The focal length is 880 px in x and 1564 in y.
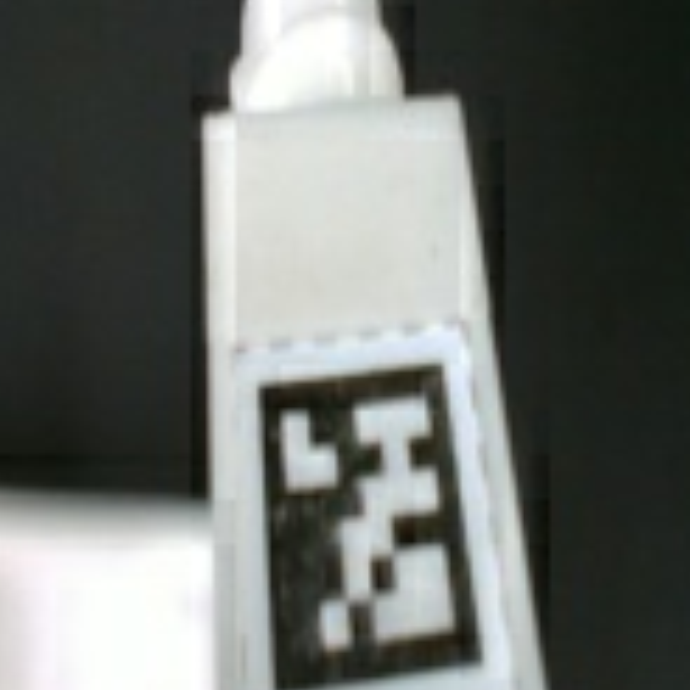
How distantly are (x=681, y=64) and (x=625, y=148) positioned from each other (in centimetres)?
2.0

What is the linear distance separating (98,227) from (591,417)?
0.415 ft

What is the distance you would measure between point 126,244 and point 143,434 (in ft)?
0.087

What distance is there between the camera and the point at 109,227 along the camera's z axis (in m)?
0.215

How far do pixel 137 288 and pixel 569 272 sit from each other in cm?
10.9

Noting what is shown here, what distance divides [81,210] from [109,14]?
0.092ft

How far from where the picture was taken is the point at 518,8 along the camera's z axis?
23.2 cm

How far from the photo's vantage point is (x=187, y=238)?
8.57 inches

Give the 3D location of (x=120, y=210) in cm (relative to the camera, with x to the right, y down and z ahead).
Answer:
(-5.5, -1.8, 21.6)

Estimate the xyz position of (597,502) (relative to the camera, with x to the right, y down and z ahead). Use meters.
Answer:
(0.064, 0.023, 0.225)

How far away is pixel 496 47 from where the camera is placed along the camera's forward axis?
0.231 m

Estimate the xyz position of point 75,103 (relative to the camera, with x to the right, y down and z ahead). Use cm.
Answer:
(-6.5, -3.3, 21.5)

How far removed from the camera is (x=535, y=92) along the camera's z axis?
9.11 inches

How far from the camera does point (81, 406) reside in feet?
0.693

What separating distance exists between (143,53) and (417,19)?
0.069 m

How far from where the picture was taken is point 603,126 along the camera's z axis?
233mm

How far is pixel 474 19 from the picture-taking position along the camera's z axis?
0.231 meters

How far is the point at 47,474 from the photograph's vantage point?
0.682 ft
